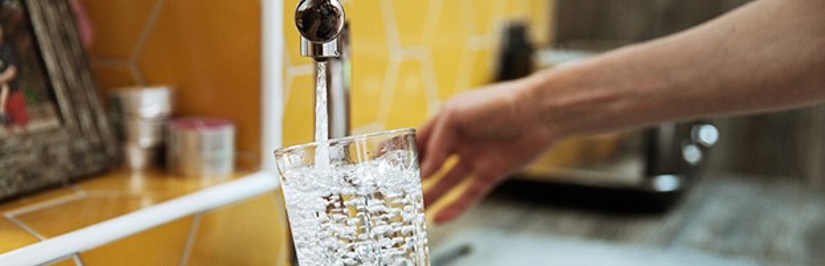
need width of the metal tin can located at (201,147)
Report lengths in m. Answer: 0.07
How far is the metal tin can located at (201,147) from where the picture was taken in m? Answer: 1.39
